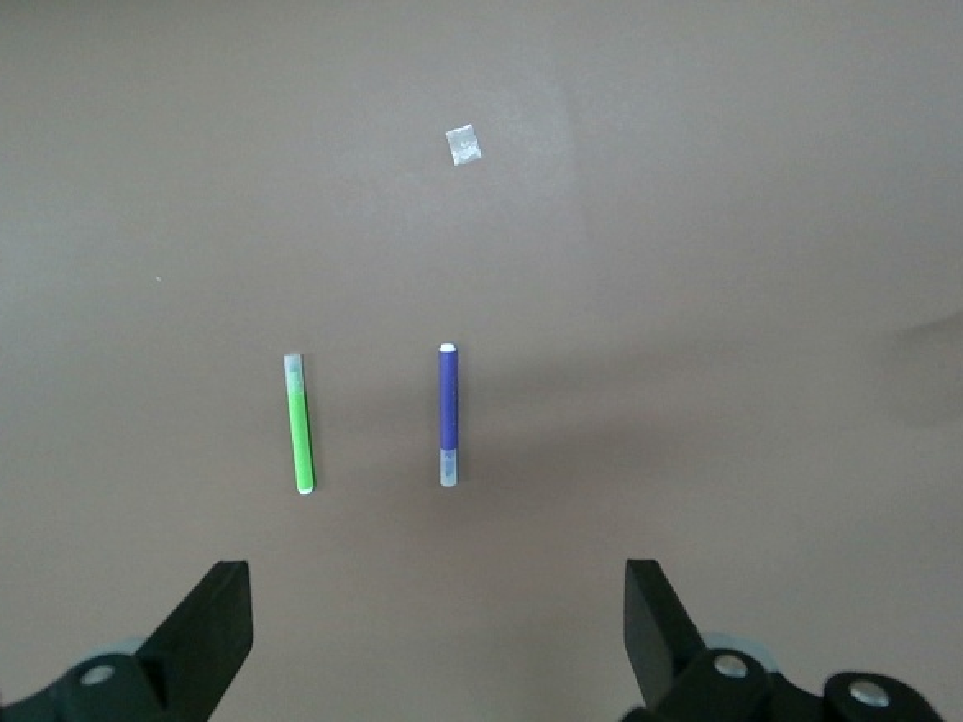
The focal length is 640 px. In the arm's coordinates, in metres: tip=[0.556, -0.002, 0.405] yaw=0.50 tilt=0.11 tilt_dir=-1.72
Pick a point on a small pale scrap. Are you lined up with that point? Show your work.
Small pale scrap: pixel (465, 148)
Where the gripper would land: (497, 325)
Gap right in the picture ≈ -0.026 m
Gap up in the picture ≈ 0.154 m
Picture right, in the arm's axes = (cos(yaw), sin(yaw)) = (cos(0.50), sin(0.50)) = (0.878, 0.479)
Picture up, in the arm's axes = (-sin(yaw), cos(yaw)) = (-0.479, 0.878)
Move = gap right · picture right + gap up · picture up = -0.026 · (0.878, 0.479) + 0.154 · (-0.479, 0.878) = (-0.097, 0.123) m
New position = tip + move = (0.556, -0.002) + (-0.097, 0.123) = (0.459, 0.121) m
Distance to move = √((-0.097)² + 0.123²) = 0.157 m
Lined up (within 0.02 m)? 0.157 ≥ 0.02, so no
